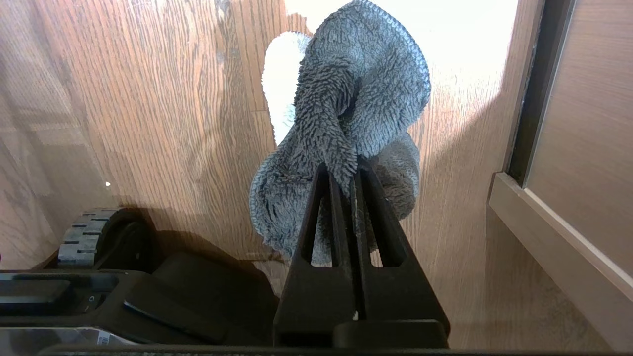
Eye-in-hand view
Given the surface at (499, 244) and the surface at (227, 144), return the one closer to the camera. Reply in plain English.
The surface at (227, 144) is closest.
Find the depth of the surface at (586, 234). Roughly is fine. Reply in plain English.
The depth is 0.33 metres.
I'd like the distance from the camera to the surface at (219, 248). Roughly is fine. Reply in plain English.
0.55 metres from the camera.
So how far away from us is the surface at (160, 144) in this picture? Roughly is fine. Reply in plain English.
Estimated at 0.46 metres.
Between the surface at (60, 217) and the surface at (522, 157), which is nearer the lens? Reply in plain English.
It's the surface at (522, 157).
